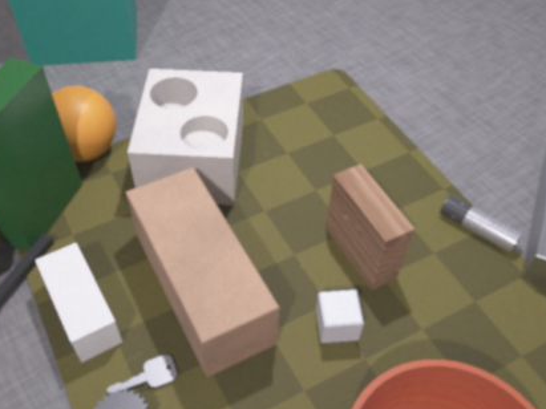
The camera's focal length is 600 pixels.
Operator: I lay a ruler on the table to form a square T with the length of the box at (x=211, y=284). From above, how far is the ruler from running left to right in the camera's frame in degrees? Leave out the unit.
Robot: 31
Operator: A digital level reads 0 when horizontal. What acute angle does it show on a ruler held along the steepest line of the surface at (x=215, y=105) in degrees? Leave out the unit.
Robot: 0
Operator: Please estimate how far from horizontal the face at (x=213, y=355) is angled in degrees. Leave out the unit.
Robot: 90
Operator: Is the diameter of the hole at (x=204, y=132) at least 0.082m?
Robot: No
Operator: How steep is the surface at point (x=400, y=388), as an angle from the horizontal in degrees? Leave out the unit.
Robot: 85
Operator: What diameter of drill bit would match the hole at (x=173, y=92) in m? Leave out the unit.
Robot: 0.042
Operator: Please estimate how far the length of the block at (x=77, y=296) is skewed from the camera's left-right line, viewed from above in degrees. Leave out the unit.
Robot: 59
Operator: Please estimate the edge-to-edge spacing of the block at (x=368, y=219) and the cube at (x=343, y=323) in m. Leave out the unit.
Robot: 0.023
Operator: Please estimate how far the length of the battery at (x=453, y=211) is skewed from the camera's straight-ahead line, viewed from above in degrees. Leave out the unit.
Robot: 54
